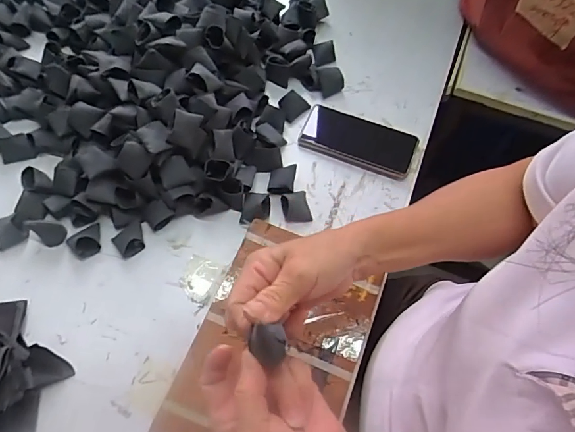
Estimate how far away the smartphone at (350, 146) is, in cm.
60.3
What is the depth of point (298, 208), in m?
0.544
